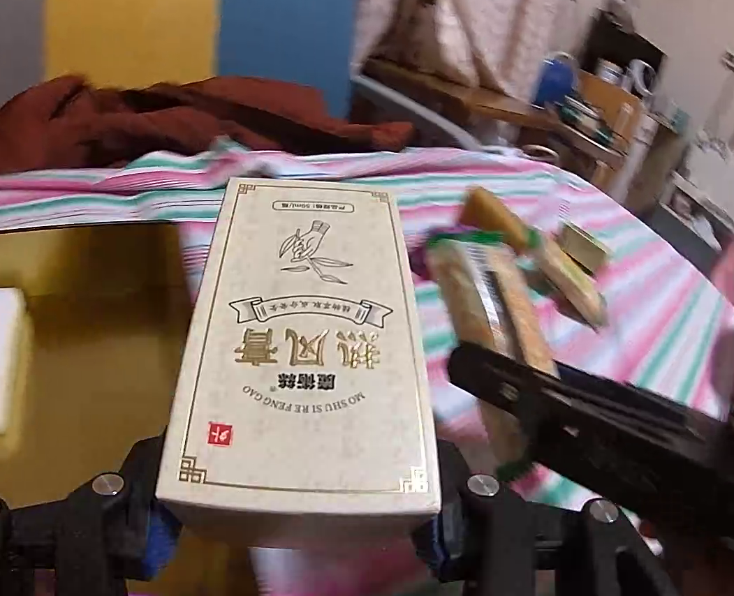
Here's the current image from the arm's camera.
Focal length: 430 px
Let me know the depth of point x=544, y=14. Use cm.
137.8
Let me know the depth of point x=239, y=205. Use cm.
11.2
Let me know the depth of point x=8, y=242. Use cm.
18.8
